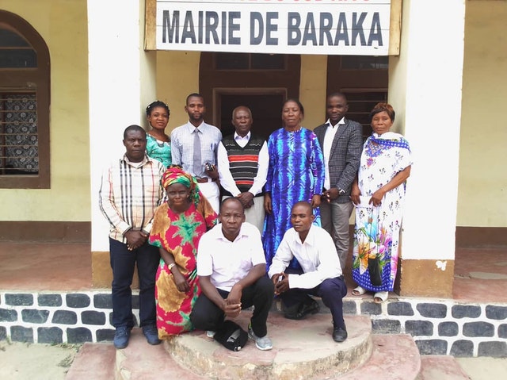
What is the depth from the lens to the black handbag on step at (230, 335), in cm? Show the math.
Edges: (219, 326), (244, 346)
Real size across the view ~ 22.0 cm
Size in the image = sqrt((244 - 219)**2 + (346 - 326)**2) = 32 px
Focal length ~ 430 px
Distance from the camera = focal length * real size / size in the image = 430 * 22.0 / 32 = 295.6 cm
